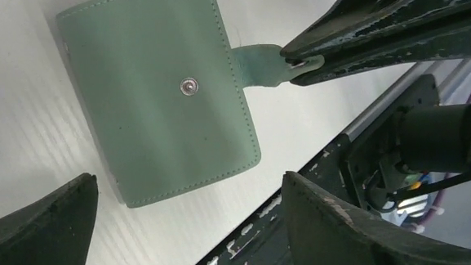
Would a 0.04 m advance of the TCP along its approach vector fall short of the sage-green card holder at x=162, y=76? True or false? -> true
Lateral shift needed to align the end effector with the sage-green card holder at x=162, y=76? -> 0.012 m to the left
